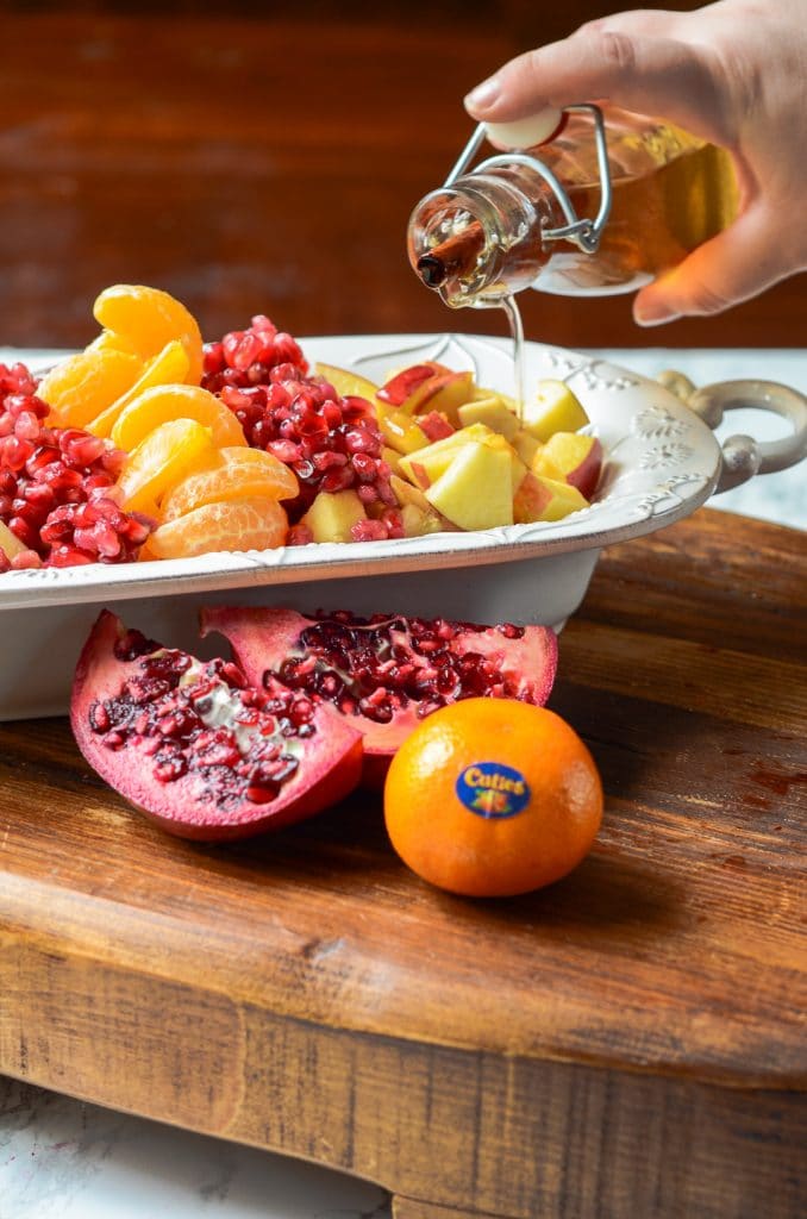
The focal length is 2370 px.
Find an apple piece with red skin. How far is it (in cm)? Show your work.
Location: (427, 391)
Edge pixels: (379, 391), (474, 391)
Size in the image = 474 - 379 = 95 px
Real size ~ 3.2 cm
Depth = focal length * real size / size in the image = 2370 * 3.2 / 95 = 79.8 cm
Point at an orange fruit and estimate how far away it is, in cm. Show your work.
Location: (492, 799)
Edge pixels: (385, 804), (601, 792)
Size in the image = sqrt((601 - 385)**2 + (804 - 792)**2) = 216 px
Real size ~ 5.4 cm
Depth = focal length * real size / size in the image = 2370 * 5.4 / 216 = 59.2 cm
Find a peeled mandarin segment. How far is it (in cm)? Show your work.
Location: (221, 529)
Edge pixels: (149, 542), (286, 517)
Size in the image = sqrt((286 - 149)**2 + (542 - 517)**2) = 139 px
Real size ~ 3.9 cm
Depth = focal length * real size / size in the image = 2370 * 3.9 / 139 = 66.5 cm
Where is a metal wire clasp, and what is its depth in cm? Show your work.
Location: (573, 223)
Edge pixels: (470, 137), (610, 211)
Size in the image = sqrt((610 - 470)**2 + (211 - 137)**2) = 158 px
Real size ~ 5.0 cm
Depth = focal length * real size / size in the image = 2370 * 5.0 / 158 = 75.0 cm
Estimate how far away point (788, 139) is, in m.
0.75
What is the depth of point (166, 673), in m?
0.65
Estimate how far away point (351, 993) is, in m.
0.58
